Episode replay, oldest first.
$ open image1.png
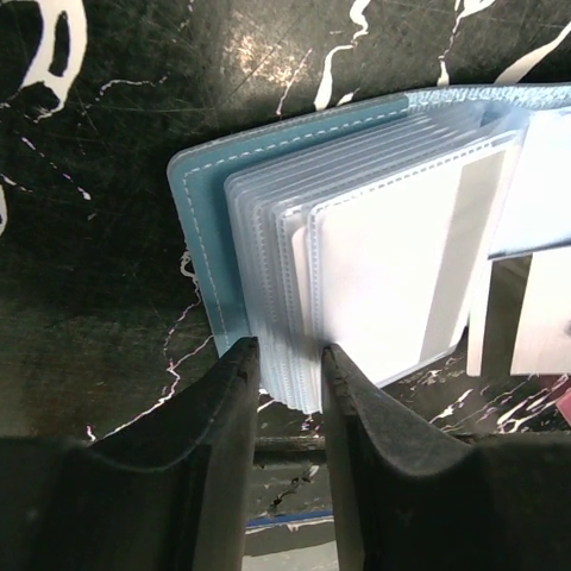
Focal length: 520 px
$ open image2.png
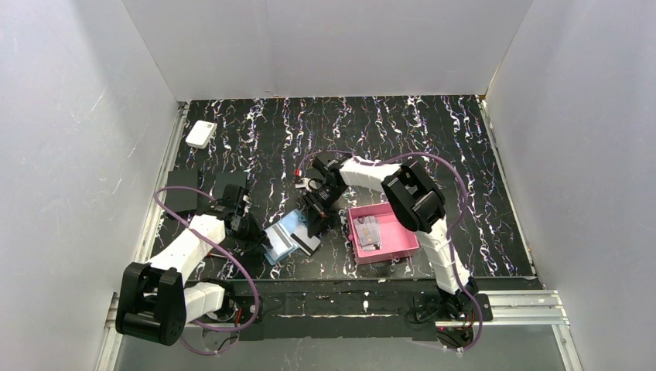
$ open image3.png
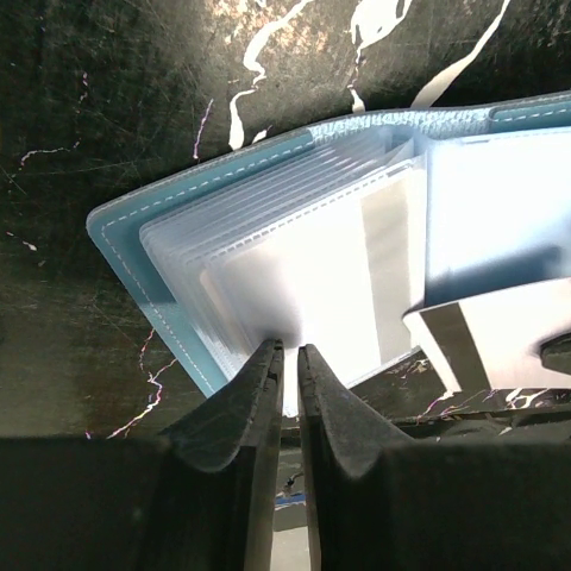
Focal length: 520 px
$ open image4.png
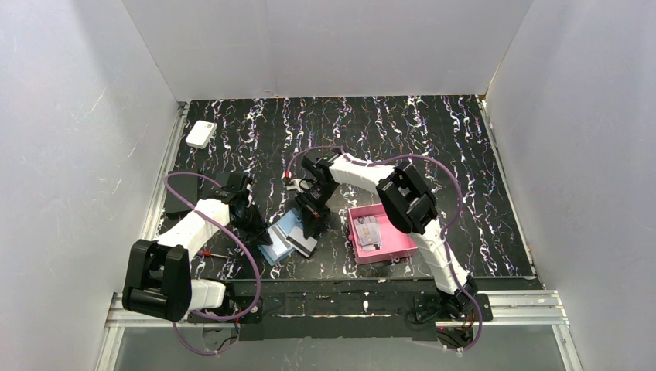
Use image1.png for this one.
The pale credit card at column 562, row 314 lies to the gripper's right.
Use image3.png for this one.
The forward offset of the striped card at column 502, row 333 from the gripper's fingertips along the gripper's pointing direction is 2.1cm.
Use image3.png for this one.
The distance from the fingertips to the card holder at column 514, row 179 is 7.6cm.
